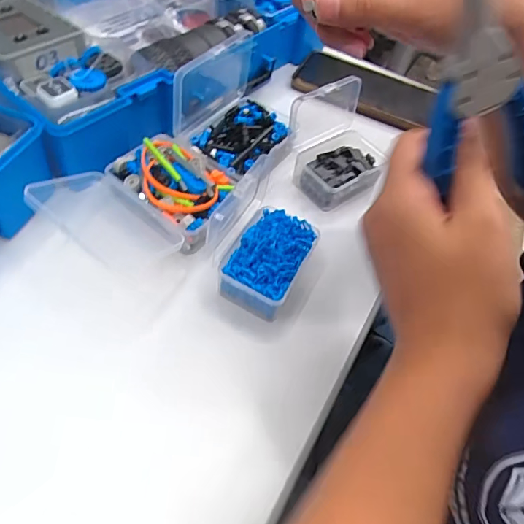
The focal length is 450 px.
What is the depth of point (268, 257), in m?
0.305
